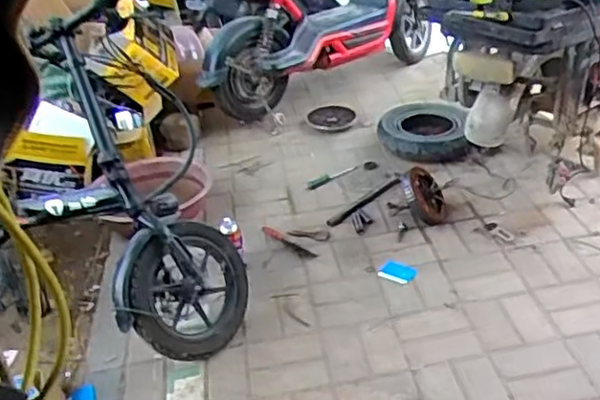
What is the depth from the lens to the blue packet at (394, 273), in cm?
197.8
